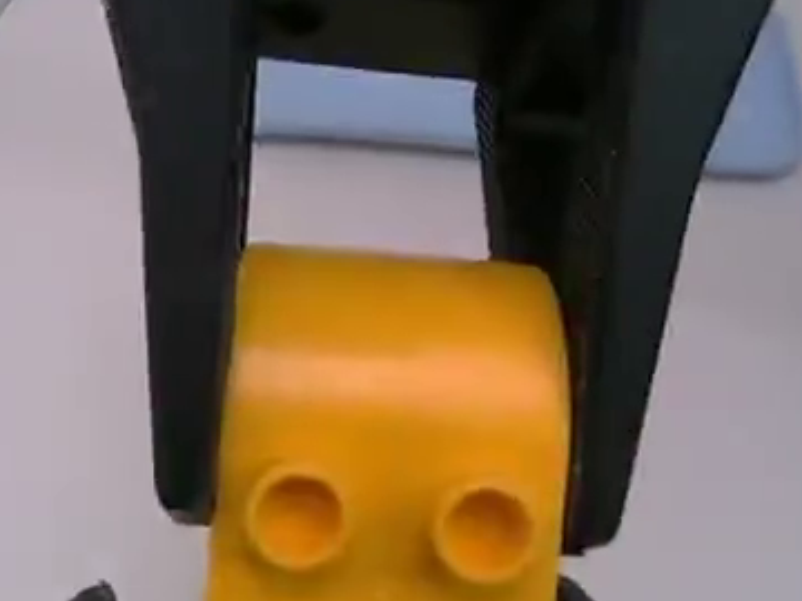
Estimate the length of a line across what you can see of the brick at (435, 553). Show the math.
True size ≈ 3.1 cm
Edges: (210, 536), (557, 563)
Size in pixels = √((557 - 210)² + (563 - 536)²) = 348 px
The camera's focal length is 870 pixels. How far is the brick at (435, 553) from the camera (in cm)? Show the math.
Distance from the camera = focal length · true size / size in pixels = 870 · 3.1 / 348 = 7.8 cm
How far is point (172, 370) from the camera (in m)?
0.074
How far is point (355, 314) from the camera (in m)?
0.081
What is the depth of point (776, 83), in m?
0.515
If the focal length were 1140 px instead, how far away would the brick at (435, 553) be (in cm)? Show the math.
Distance from the camera = focal length · true size / size in pixels = 1140 · 3.1 / 348 = 10.2 cm
